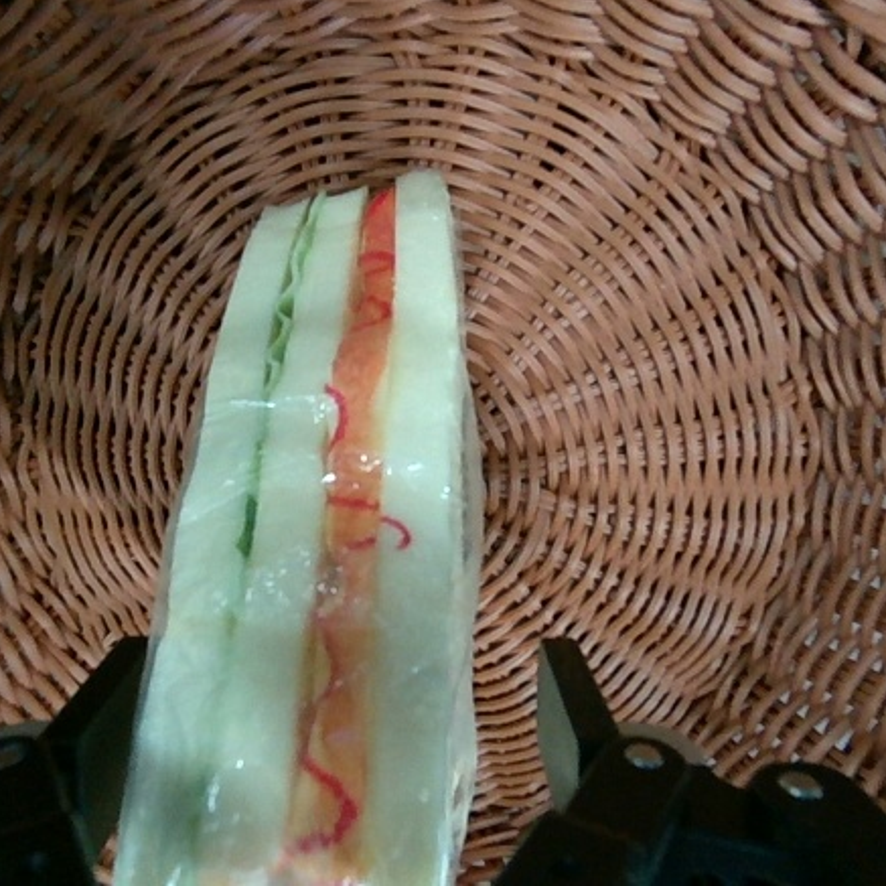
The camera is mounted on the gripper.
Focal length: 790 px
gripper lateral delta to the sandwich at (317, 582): left 0.3 cm
